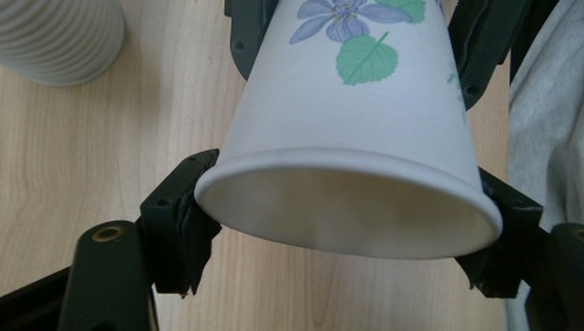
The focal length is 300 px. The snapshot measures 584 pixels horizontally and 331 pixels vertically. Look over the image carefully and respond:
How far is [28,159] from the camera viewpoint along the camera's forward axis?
0.571 feet

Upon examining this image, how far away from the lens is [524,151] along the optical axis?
8.58 inches

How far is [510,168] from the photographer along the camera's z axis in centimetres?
21.9

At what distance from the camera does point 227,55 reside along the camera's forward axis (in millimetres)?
190

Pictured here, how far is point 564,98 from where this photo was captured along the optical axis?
0.22 meters

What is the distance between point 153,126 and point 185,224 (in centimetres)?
13.0

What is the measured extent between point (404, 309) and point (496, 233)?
148 mm

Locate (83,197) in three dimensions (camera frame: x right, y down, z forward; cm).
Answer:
(-12.4, 1.9, 17.6)

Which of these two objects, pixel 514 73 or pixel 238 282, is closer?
pixel 238 282

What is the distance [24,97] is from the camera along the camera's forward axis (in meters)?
0.18

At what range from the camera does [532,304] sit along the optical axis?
0.225 feet

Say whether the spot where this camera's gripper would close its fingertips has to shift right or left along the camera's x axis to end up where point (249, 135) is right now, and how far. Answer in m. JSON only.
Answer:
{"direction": "left", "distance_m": 0.018}

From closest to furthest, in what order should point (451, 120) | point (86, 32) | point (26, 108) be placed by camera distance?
point (451, 120), point (86, 32), point (26, 108)

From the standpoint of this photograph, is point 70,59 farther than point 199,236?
Yes

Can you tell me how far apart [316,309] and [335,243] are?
0.10 metres

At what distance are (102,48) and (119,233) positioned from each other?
5.80 inches

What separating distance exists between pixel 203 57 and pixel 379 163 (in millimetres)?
169

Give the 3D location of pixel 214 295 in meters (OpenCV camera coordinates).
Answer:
(-0.047, 0.079, 0.180)

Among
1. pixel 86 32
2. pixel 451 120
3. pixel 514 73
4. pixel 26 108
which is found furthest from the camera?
pixel 514 73

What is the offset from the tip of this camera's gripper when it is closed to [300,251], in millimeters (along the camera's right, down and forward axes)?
(-4, 46, 73)

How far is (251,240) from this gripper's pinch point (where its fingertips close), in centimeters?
8.8

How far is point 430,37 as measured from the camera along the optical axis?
0.07m

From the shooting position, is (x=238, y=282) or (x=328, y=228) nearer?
(x=328, y=228)

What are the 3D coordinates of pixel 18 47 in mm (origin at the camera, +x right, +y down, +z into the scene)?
(-125, -54, 136)

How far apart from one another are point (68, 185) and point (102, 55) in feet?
0.26

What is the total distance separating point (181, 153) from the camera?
0.18m

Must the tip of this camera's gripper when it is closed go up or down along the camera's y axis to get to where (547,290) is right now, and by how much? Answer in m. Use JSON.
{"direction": "down", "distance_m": 0.020}
